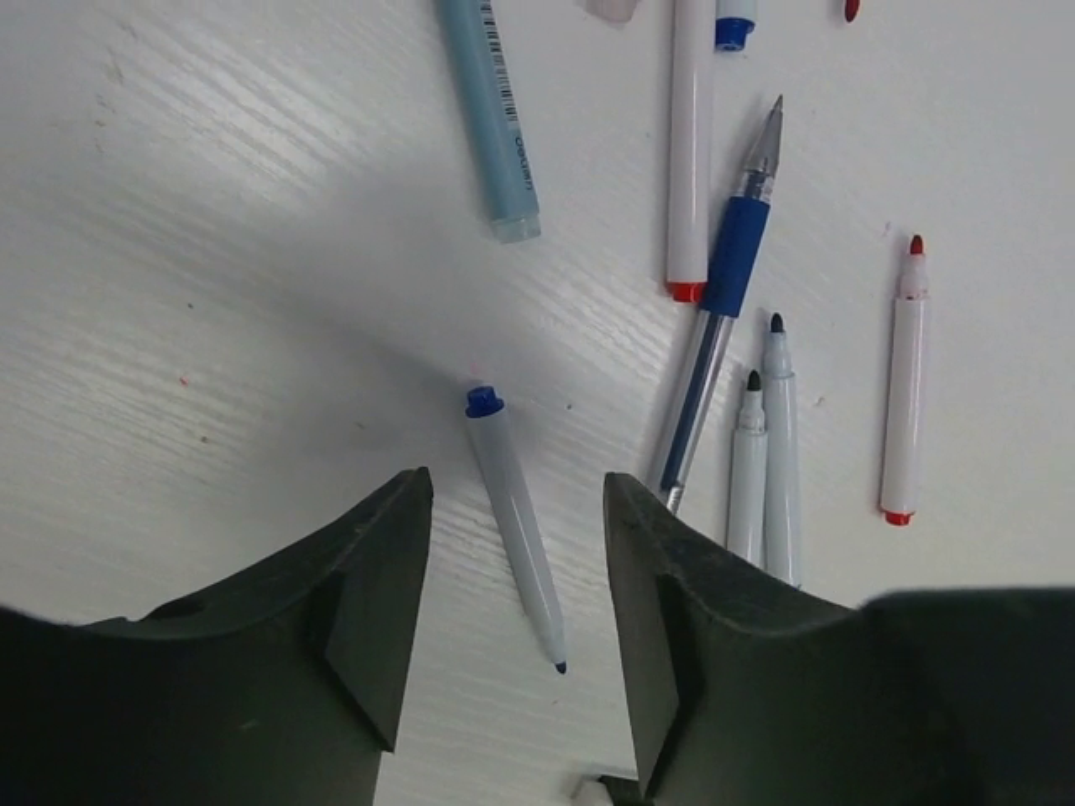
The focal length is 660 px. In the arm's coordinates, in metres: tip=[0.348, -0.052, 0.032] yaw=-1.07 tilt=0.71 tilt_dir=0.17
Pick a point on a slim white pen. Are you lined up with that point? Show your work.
Slim white pen: pixel (514, 521)
Spot straight below the gripper: (498, 459)
Gap right in the picture ≈ 0.004 m
Gap up in the picture ≈ -0.018 m
Picture right, in the arm's axes = (cos(yaw), sin(yaw)) = (cos(-1.07), sin(-1.07)) = (0.480, -0.877)
Picture up, in the arm's axes = (-sin(yaw), cos(yaw)) = (0.877, 0.480)
Move = gap right × picture right + gap up × picture up = 0.004 × (0.480, -0.877) + (-0.018) × (0.877, 0.480) = (-0.014, -0.012) m
New position = tip + move = (0.348, -0.052) + (-0.014, -0.012) = (0.334, -0.064) m
Length of the move = √((-0.014)² + (-0.012)²) = 0.018 m
Lined up (within 0.02 m)? 0.018 < 0.02, so yes
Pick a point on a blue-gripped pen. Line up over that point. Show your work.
Blue-gripped pen: pixel (726, 286)
Spot straight below the gripper: (498, 459)
Gap right in the picture ≈ 0.058 m
Gap up in the picture ≈ 0.043 m
Picture right, in the arm's axes = (cos(yaw), sin(yaw)) = (cos(-1.07), sin(-1.07)) = (0.480, -0.877)
Picture up, in the arm's axes = (-sin(yaw), cos(yaw)) = (0.877, 0.480)
Move = gap right × picture right + gap up × picture up = 0.058 × (0.480, -0.877) + 0.043 × (0.877, 0.480) = (0.066, -0.030) m
New position = tip + move = (0.348, -0.052) + (0.066, -0.030) = (0.414, -0.082) m
Length of the move = √(0.066² + (-0.030)²) = 0.072 m
Lined up before the move (within 0.02 m)? 0.072 ≥ 0.02, so no
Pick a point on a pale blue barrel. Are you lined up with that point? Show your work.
Pale blue barrel: pixel (492, 118)
Spot straight below the gripper: (498, 459)
Gap right in the picture ≈ -0.002 m
Gap up in the picture ≈ 0.080 m
Picture right, in the arm's axes = (cos(yaw), sin(yaw)) = (cos(-1.07), sin(-1.07)) = (0.480, -0.877)
Picture up, in the arm's axes = (-sin(yaw), cos(yaw)) = (0.877, 0.480)
Move = gap right × picture right + gap up × picture up = -0.002 × (0.480, -0.877) + 0.080 × (0.877, 0.480) = (0.069, 0.040) m
New position = tip + move = (0.348, -0.052) + (0.069, 0.040) = (0.417, -0.012) m
Length of the move = √(0.069² + 0.040²) = 0.080 m
Lined up (within 0.02 m)? 0.080 ≥ 0.02, so no
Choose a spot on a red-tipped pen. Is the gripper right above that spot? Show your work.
Red-tipped pen: pixel (904, 395)
Spot straight below the gripper: (498, 459)
Gap right in the picture ≈ 0.122 m
Gap up in the picture ≈ 0.010 m
Picture right, in the arm's axes = (cos(yaw), sin(yaw)) = (cos(-1.07), sin(-1.07)) = (0.480, -0.877)
Picture up, in the arm's axes = (-sin(yaw), cos(yaw)) = (0.877, 0.480)
Move = gap right × picture right + gap up × picture up = 0.122 × (0.480, -0.877) + 0.010 × (0.877, 0.480) = (0.067, -0.102) m
New position = tip + move = (0.348, -0.052) + (0.067, -0.102) = (0.415, -0.154) m
Length of the move = √(0.067² + (-0.102)²) = 0.122 m
Lined up (within 0.02 m)? 0.122 ≥ 0.02, so no
